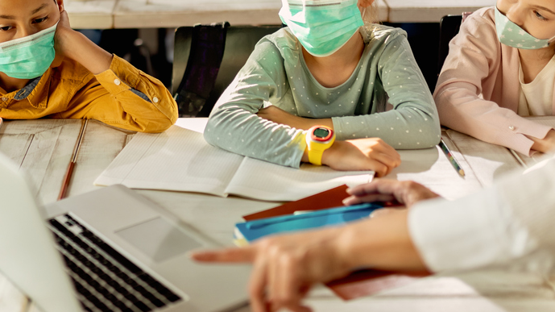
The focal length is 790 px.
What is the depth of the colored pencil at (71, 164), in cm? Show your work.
Edges: (87, 119), (61, 199)
Actual span across the view ≈ 14.0 cm
Apparent span = √((87 - 61)² + (199 - 119)²) = 84 px
Distance = focal length · actual span / apparent span = 790 · 14.0 / 84 = 131.7 cm
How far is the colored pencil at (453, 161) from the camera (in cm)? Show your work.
Edges: (439, 141), (464, 177)
Actual span across the view ≈ 7.4 cm
Apparent span = √((464 - 439)² + (177 - 141)²) = 44 px
Distance = focal length · actual span / apparent span = 790 · 7.4 / 44 = 132.9 cm
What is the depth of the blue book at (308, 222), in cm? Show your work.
Edges: (234, 232), (381, 207)
Actual span across the view ≈ 21.0 cm
Apparent span = √((381 - 234)² + (232 - 207)²) = 149 px
Distance = focal length · actual span / apparent span = 790 · 21.0 / 149 = 111.3 cm
